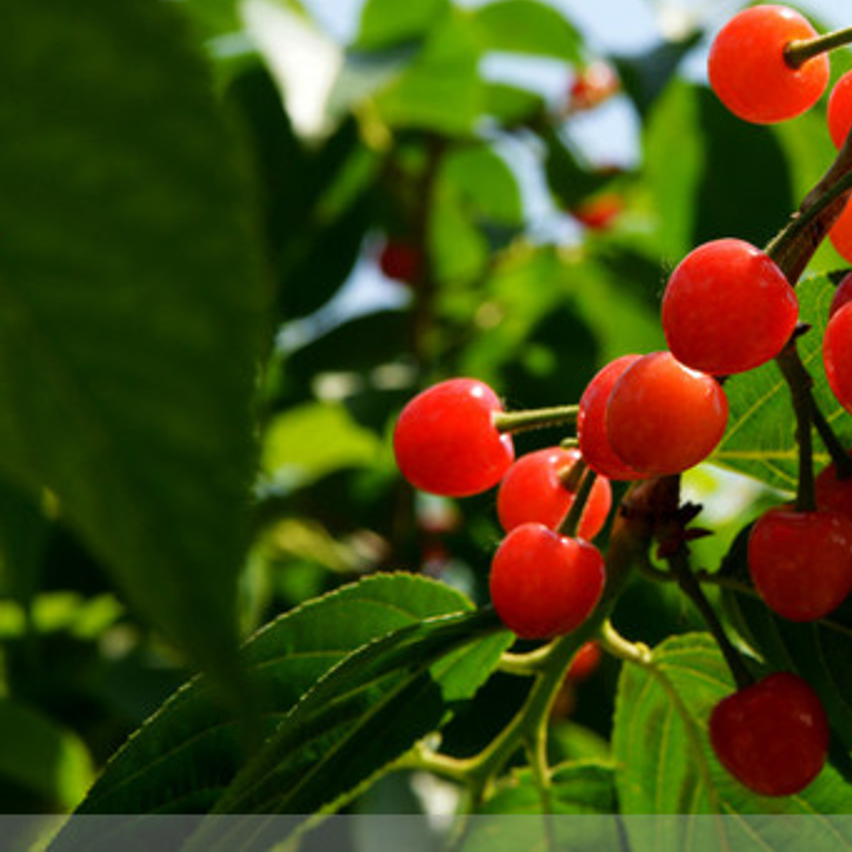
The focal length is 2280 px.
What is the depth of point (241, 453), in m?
0.155
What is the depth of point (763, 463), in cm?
27.6
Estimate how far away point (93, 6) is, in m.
0.158
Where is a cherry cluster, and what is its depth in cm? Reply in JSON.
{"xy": [755, 328], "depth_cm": 23.6}
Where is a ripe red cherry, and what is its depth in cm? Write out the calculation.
Location: (728, 308)
Edges: (678, 358), (775, 263)
Apparent size = sqrt((775 - 678)**2 + (358 - 263)**2) = 136 px
True size ~ 1.4 cm
Depth = focal length * true size / apparent size = 2280 * 1.4 / 136 = 23.5 cm
